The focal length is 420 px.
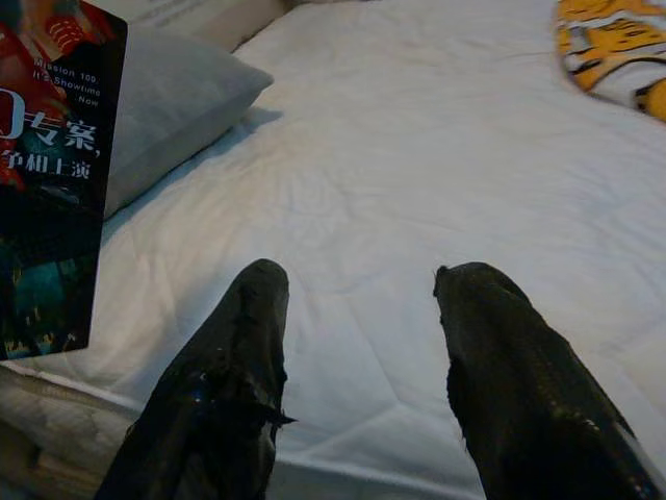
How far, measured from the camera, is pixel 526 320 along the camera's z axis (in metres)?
0.071

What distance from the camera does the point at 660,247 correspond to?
31.6cm

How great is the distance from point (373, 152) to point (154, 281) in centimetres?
27.3

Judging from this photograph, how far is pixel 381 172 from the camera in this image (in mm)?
454

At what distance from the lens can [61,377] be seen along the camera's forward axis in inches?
15.33

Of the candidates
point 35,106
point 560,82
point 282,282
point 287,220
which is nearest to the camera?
point 282,282

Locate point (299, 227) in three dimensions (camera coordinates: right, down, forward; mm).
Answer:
(-29, -19, 402)

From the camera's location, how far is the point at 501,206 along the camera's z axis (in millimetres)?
383

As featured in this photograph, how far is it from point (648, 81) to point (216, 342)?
574 mm

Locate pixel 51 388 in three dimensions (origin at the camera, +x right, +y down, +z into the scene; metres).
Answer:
(-0.265, 0.134, 0.404)

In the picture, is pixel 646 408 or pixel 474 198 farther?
pixel 474 198

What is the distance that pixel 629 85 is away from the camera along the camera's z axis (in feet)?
1.556

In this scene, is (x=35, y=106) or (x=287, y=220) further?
(x=287, y=220)

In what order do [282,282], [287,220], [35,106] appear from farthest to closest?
1. [287,220]
2. [35,106]
3. [282,282]

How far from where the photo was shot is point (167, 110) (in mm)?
464

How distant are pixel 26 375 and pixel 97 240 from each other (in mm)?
248

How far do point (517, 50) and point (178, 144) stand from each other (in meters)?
0.527

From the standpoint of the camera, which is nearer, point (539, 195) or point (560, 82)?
point (539, 195)

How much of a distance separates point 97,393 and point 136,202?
0.202 meters

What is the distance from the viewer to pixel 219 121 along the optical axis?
533 millimetres

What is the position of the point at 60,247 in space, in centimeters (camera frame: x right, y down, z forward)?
(-15.0, 0.0, 23.7)

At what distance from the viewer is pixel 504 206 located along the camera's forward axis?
1.253 ft

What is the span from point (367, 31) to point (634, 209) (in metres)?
0.670
